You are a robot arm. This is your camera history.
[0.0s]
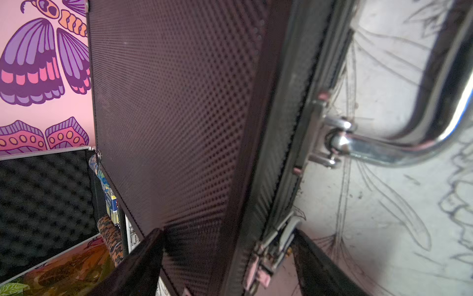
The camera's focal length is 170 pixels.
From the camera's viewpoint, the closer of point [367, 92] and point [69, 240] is point [367, 92].
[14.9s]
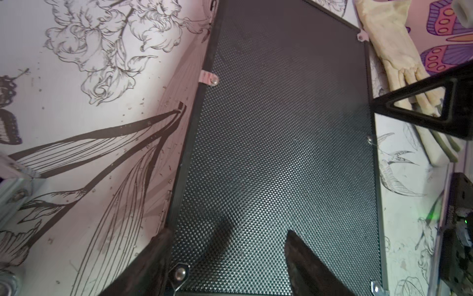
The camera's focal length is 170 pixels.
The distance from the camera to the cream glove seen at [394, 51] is 12.7 inches.
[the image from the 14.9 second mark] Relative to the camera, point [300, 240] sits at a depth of 3.3 inches.
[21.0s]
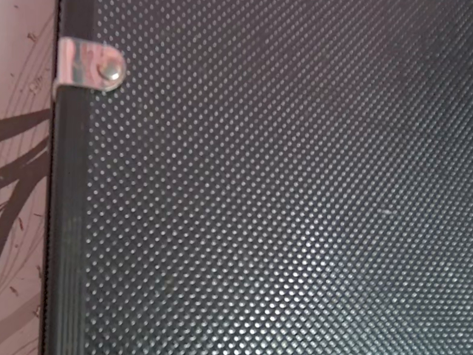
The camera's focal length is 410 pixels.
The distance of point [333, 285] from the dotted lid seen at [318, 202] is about 0.9 inches.
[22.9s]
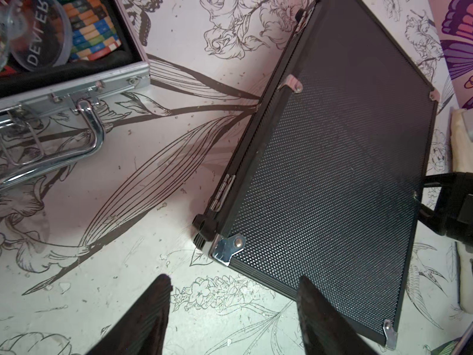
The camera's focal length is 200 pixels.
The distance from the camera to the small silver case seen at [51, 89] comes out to 5.1 inches.
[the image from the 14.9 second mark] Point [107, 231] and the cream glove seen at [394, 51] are 20.6 inches apart.
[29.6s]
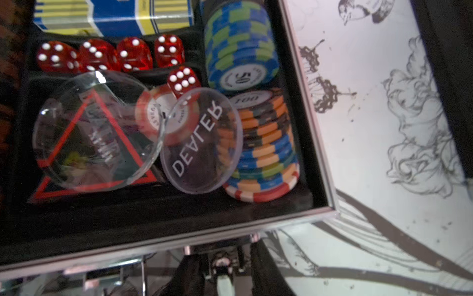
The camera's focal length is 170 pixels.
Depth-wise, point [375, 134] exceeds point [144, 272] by 1.4 inches.
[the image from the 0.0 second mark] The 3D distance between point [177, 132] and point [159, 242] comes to 2.1 inches.
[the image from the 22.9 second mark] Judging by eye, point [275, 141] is 6.3 inches from the camera.
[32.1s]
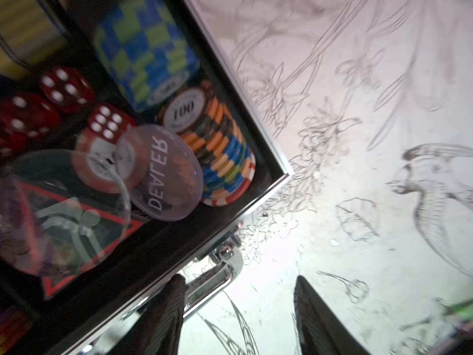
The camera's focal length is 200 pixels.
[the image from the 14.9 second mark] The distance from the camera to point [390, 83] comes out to 12.4 inches.
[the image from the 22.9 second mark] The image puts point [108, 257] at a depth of 6.3 inches.
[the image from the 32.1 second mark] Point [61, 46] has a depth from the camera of 3.8 inches.
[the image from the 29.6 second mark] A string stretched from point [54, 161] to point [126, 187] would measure 1.3 inches.
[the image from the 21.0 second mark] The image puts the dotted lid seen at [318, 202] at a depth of 4.7 inches.
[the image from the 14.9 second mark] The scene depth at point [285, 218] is 5.2 inches.
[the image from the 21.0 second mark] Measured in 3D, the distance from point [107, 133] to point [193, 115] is 0.9 inches.
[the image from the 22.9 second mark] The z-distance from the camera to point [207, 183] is 7.7 inches.
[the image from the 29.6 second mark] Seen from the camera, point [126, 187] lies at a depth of 3.3 inches.
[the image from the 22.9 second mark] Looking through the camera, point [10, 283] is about 5.4 inches away.
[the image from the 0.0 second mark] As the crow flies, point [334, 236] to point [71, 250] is 20.5 inches.
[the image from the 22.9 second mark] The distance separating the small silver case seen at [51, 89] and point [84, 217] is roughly 3.5 inches.
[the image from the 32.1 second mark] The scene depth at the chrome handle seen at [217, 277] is 5.7 inches.
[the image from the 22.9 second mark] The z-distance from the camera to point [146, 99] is 7.1 inches.
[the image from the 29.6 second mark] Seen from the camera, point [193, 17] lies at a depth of 3.9 inches.
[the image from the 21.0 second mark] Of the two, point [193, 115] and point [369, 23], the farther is point [369, 23].
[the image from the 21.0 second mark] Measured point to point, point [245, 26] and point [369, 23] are 1.8 inches apart.
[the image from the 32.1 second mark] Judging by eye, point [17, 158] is 3.8 inches from the camera.
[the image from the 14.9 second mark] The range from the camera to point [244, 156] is 5.2 inches.
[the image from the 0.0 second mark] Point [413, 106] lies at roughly 2.6 inches from the camera.
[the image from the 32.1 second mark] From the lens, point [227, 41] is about 5.0 inches away.
